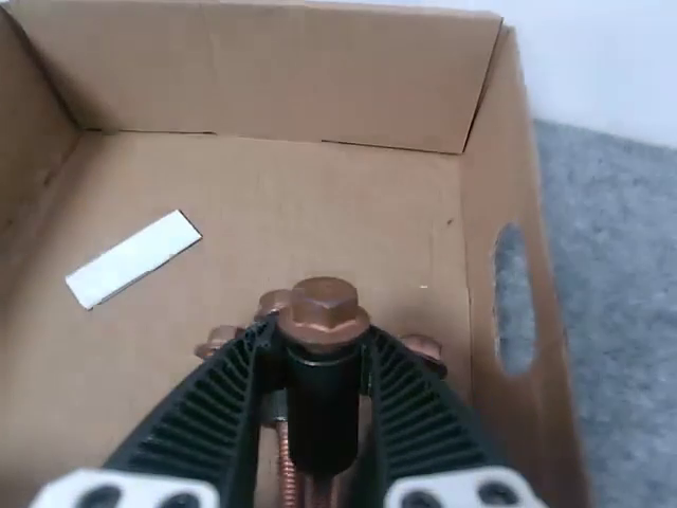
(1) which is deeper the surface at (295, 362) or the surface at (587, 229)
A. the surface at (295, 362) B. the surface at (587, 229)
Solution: B.
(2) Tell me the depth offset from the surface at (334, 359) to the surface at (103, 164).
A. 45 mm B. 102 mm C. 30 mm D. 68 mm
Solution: B.
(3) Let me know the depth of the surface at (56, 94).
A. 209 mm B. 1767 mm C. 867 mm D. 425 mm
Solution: A.
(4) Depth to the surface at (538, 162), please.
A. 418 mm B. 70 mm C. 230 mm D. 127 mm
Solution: C.
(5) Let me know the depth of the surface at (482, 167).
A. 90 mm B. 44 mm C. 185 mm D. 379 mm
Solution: C.
